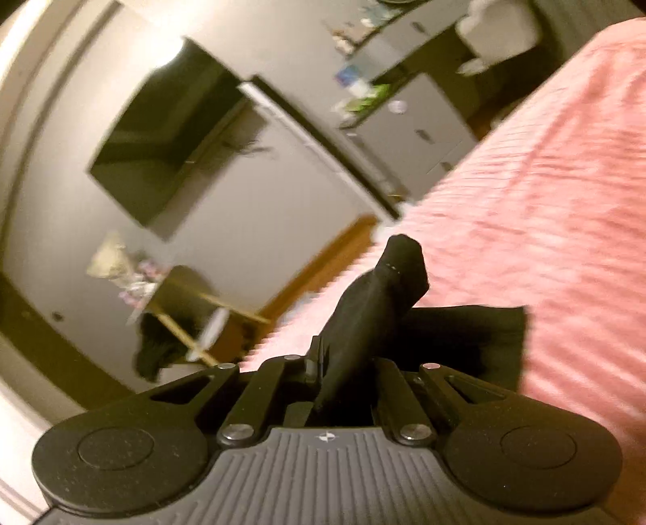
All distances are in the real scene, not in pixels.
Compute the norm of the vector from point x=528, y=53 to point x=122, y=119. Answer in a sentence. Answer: I'd say 2.10 metres.
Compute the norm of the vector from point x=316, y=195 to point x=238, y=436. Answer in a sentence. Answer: I'd say 1.75 metres.
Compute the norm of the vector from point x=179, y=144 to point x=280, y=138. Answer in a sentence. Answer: I'd say 0.57 metres.
